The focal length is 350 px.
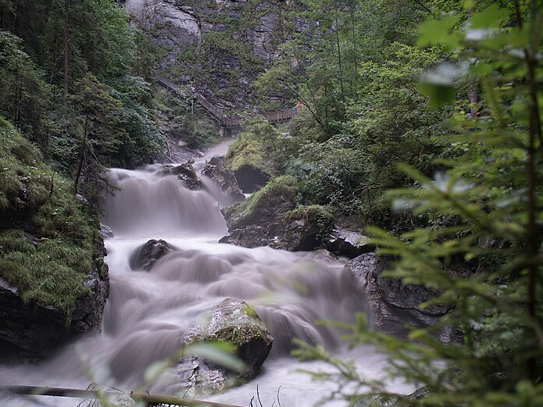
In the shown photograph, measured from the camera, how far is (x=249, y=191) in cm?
1721

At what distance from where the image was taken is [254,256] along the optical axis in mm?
9784

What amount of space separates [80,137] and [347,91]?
9254 millimetres

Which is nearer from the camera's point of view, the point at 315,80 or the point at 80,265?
the point at 80,265

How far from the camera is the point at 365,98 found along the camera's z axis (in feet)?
34.4

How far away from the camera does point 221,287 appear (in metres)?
8.03

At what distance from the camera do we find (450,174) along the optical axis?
102cm

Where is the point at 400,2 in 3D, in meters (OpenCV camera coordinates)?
(4.42, -6.88, 11.74)

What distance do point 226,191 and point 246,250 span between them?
286 inches

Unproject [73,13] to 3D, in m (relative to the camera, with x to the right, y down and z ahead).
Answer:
(-7.85, -7.52, 14.15)

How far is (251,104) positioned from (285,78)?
64.6 ft

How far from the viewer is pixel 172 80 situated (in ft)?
119

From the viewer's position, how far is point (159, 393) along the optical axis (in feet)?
15.1

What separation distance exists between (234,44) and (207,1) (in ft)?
24.6

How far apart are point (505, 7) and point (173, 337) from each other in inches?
245

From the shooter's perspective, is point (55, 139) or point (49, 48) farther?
point (49, 48)

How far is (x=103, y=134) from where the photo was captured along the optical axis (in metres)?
10.5

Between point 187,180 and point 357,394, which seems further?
point 187,180

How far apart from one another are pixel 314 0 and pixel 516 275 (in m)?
12.6

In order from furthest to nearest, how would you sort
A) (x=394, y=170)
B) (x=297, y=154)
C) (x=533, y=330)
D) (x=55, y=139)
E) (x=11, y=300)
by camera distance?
(x=297, y=154)
(x=55, y=139)
(x=394, y=170)
(x=11, y=300)
(x=533, y=330)

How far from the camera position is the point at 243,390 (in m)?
5.03

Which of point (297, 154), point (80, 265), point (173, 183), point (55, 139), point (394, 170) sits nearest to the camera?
point (80, 265)

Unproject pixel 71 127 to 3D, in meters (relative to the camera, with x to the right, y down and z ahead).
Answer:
(-6.20, -2.35, 11.08)
